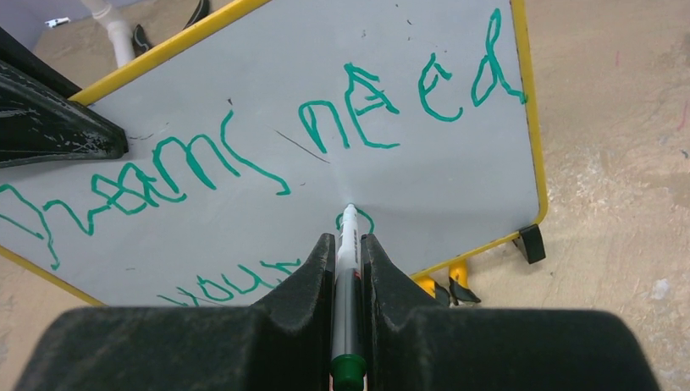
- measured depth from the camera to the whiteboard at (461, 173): 215 mm
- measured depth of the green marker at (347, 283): 114 mm
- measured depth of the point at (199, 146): 182 mm
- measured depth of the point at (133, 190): 193 mm
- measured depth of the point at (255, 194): 204 mm
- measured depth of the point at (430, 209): 229 mm
